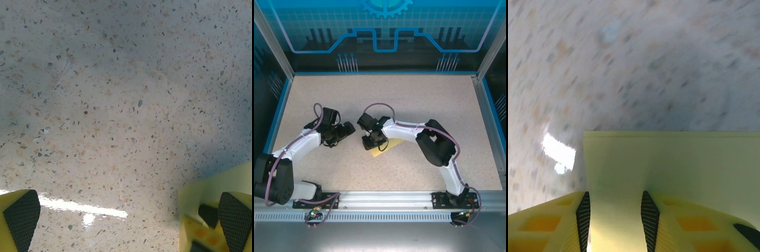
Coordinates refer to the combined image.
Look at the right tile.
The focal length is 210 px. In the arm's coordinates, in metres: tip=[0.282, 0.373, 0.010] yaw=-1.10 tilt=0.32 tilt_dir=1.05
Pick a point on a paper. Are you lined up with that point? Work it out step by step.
Paper: pixel (695, 164)
Spot straight below the gripper: (617, 199)
Offset right in the picture: about 0.032 m
Offset up in the picture: about 0.019 m
Picture right, in the arm's axes = (cos(yaw), sin(yaw)) = (cos(-1.10), sin(-1.10)) = (0.454, -0.891)
Picture up, in the arm's axes = (-sin(yaw), cos(yaw)) = (0.891, 0.454)
Move = offset right * picture right + offset up * picture up = 0.032 * (0.454, -0.891) + 0.019 * (0.891, 0.454) = (0.031, -0.020) m
New position = tip + move = (0.282, 0.373) + (0.031, -0.020) = (0.313, 0.353) m
Length of the move = sqrt(0.031^2 + (-0.020)^2) = 0.037 m
Lined up (within 0.02 m)? 0.037 >= 0.02, so no
